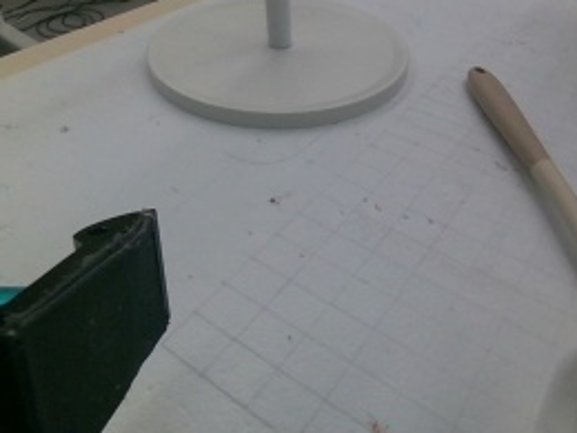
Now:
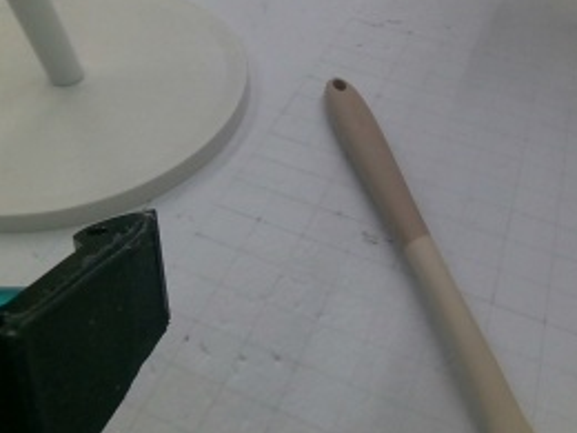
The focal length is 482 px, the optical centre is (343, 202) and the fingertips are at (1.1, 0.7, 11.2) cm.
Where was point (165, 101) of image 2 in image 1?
[348, 65]
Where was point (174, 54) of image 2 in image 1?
[354, 40]
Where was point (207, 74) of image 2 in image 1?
[379, 54]
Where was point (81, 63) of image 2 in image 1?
[291, 37]
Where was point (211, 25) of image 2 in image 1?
[381, 26]
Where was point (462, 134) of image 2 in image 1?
out of view
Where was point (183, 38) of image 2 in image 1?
[361, 32]
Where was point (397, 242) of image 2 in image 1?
[522, 169]
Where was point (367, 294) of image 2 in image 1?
[498, 197]
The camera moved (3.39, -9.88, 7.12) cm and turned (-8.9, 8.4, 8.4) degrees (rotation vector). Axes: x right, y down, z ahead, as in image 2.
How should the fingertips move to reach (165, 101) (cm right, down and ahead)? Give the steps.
In image 1: (348, 65)
Lens distortion: small
With the camera's turn undone = (348, 65) rotated by (8.9, -8.4, -8.4) degrees = (248, -16)
Shift in y = -16 - 101 = -117 px
Pixels from centre = -16 - 202 = -218 px
Depth = (focal length * move down - pixels from centre * move ahead) / shift = (482 * (-9.88) - (-218) * 7.12) / (-117) = (-4762.16 - (-1552.16)) / (-117) = -3210 / (-117) = 27.4 cm
Right of the camera = (x - centre x) * depth / focal length = (165 - 343) * 27.4 / 482 = -10.1 cm
Down from the camera = (y - centre y) * depth / focal length = (101 - 202) * 27.4 / 482 = -5.7 cm
Offset = (right, down, depth) - fingertips = (-10.1, -5.7, 27.4) - (1.1, 0.7, 11.2) = (-11.2, -6.4, 16.2) cm
Between the fingers? no
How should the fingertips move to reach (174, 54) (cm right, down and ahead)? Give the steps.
In image 1: (354, 40)
Lens distortion: small
With the camera's turn undone = (354, 40) rotated by (8.9, -8.4, -8.4) degrees = (250, -45)
Shift in y = -45 - 54 = -99 px
Pixels from centre = -45 - 202 = -247 px
Depth = (focal length * move down - pixels from centre * move ahead) / shift = (482 * (-9.88) - (-247) * 7.12) / (-99) = (-4762.16 - (-1758.64)) / (-99) = -3003.52 / (-99) = 30.3 cm
Right of the camera = (x - centre x) * depth / focal length = (174 - 343) * 30.3 / 482 = -10.6 cm
Down from the camera = (y - centre y) * depth / focal length = (54 - 202) * 30.3 / 482 = -9.3 cm
Offset = (right, down, depth) - fingertips = (-10.6, -9.3, 30.3) - (1.1, 0.7, 11.2) = (-11.7, -10.0, 19.1) cm
Between the fingers? no
